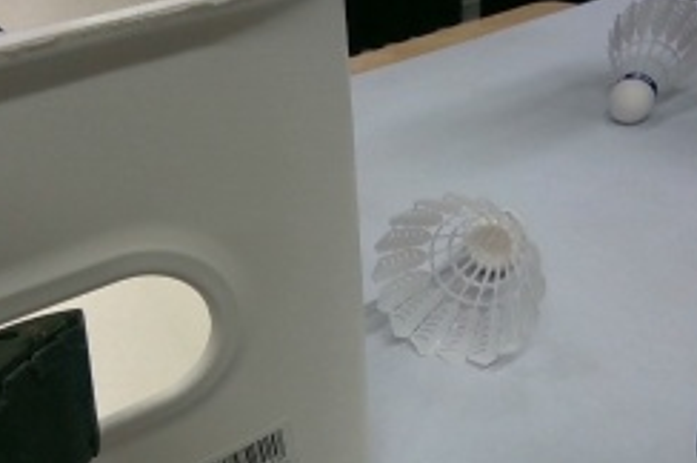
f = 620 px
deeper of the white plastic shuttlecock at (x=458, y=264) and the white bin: The white plastic shuttlecock.
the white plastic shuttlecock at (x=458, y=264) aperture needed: 7 cm.
